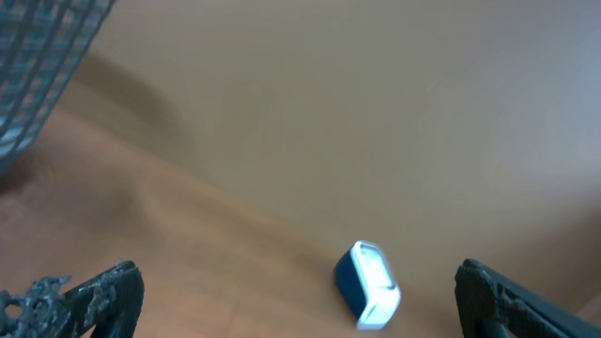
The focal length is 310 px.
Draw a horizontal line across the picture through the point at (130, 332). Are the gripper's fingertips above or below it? above
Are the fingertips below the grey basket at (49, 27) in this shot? yes
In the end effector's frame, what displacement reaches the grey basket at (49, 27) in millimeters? 212 left, 68 up and 209 forward
